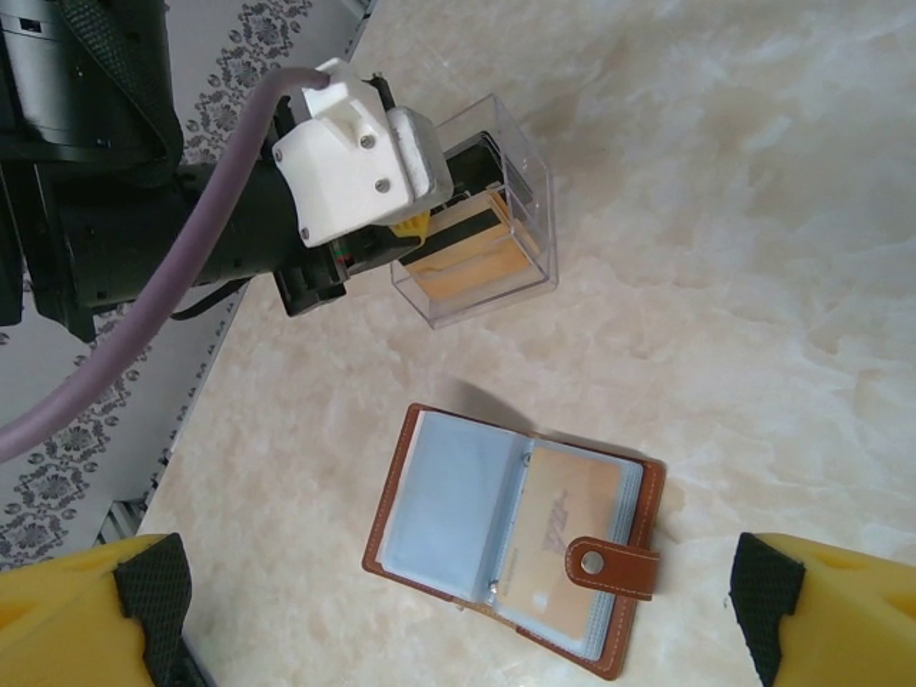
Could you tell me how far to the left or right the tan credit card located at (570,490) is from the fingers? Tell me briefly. About 58 millimeters to the right, I think.
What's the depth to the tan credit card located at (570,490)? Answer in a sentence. The camera is 293 millimeters from the tan credit card located at (570,490).
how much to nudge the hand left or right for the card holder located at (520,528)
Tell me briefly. Maybe 34 millimeters to the right.
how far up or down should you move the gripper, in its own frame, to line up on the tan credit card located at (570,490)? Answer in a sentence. In the end effector's frame, the vertical correction needed to align with the tan credit card located at (570,490) is 121 millimeters down.
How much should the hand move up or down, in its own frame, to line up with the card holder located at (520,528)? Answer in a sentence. The gripper's vertical error to the card holder located at (520,528), expressed in its own frame, is 147 millimeters down.
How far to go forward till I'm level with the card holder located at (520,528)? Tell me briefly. Approximately 163 millimeters.
